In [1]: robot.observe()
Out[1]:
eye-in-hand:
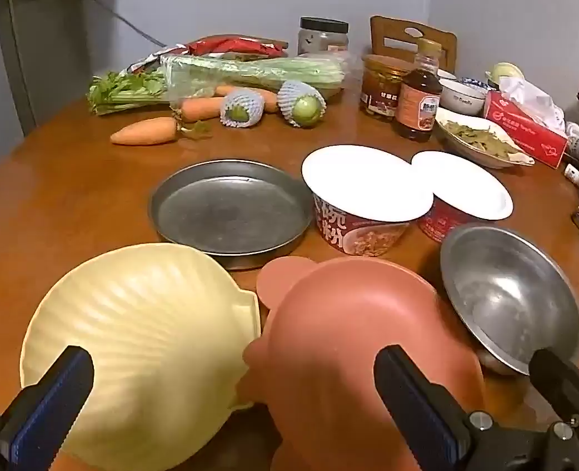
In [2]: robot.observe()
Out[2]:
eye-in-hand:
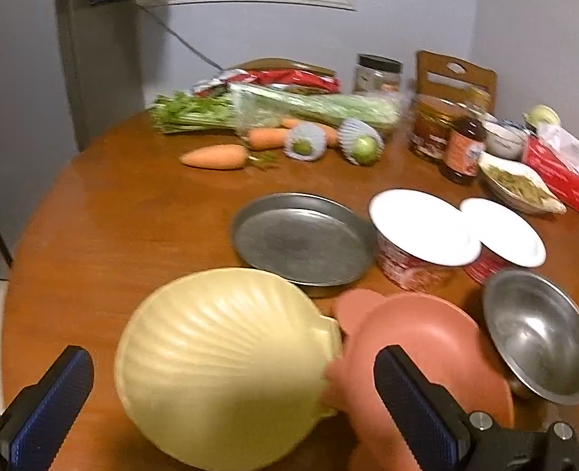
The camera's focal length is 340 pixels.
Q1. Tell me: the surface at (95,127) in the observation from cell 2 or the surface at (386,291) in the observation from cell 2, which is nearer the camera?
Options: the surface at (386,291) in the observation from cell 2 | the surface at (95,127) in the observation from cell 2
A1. the surface at (386,291) in the observation from cell 2

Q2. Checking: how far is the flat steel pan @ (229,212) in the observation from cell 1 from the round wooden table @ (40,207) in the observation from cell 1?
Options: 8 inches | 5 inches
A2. 8 inches

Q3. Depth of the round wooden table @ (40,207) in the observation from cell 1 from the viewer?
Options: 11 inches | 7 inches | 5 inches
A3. 11 inches

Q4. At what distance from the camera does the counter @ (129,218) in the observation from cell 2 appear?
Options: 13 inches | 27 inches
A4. 13 inches

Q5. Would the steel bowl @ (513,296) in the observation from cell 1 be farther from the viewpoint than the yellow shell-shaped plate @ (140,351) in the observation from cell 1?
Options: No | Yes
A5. Yes

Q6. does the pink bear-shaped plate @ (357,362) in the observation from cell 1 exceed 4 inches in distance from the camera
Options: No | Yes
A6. Yes

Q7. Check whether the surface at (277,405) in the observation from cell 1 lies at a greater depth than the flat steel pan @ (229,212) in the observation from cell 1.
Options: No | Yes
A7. No

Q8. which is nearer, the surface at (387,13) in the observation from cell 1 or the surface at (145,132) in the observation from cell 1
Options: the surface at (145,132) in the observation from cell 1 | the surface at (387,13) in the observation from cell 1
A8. the surface at (145,132) in the observation from cell 1

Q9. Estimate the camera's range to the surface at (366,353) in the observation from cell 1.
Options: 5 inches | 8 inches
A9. 8 inches

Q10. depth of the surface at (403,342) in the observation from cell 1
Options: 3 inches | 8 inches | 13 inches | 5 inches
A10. 8 inches

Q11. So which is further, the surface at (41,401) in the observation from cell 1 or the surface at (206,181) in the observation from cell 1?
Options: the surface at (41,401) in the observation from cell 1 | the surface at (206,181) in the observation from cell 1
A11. the surface at (206,181) in the observation from cell 1

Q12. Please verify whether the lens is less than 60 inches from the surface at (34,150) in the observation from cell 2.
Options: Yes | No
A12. Yes

